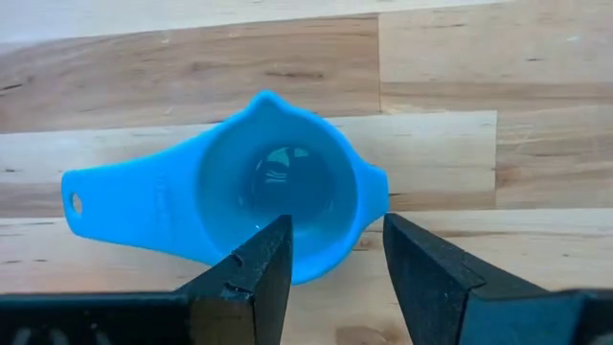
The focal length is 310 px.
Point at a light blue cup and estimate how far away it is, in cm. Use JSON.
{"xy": [182, 201], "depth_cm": 11.6}
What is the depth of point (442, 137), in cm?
13.6
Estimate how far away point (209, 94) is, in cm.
14.5
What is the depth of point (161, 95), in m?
0.15
